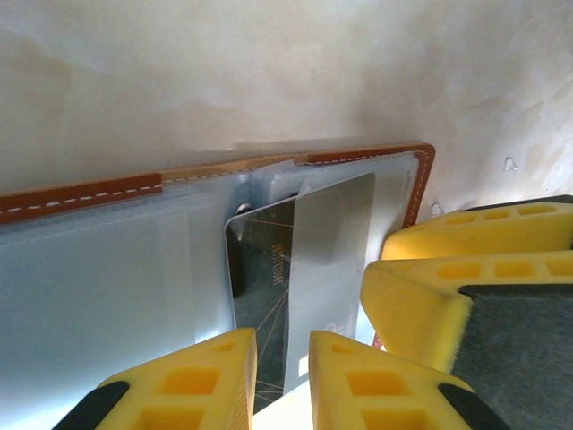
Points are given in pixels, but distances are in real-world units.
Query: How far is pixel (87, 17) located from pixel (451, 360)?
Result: About 4.1 in
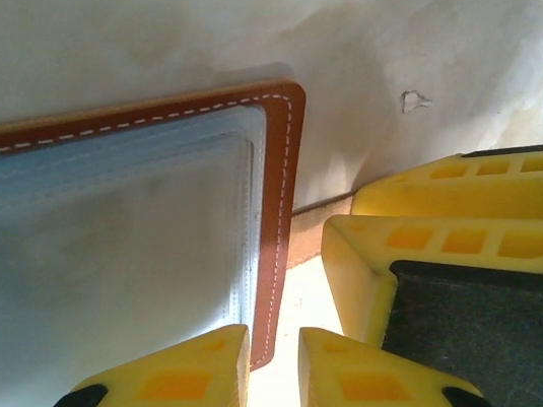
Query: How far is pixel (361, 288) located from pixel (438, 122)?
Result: About 2.9 in
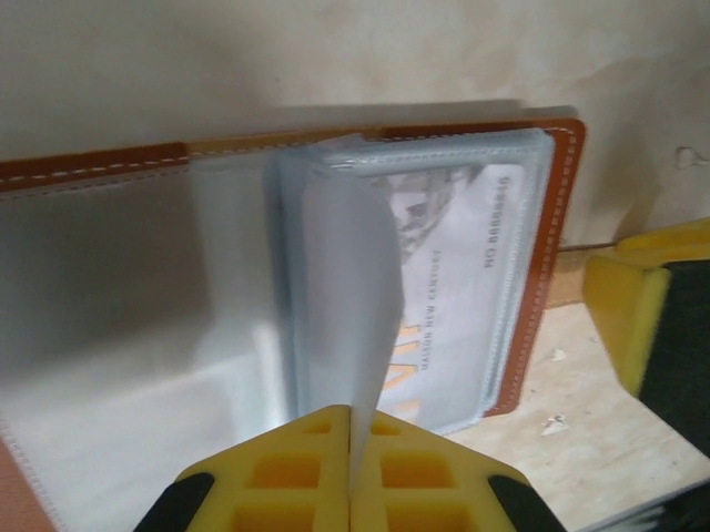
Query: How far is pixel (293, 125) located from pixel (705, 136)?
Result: About 5.1 in
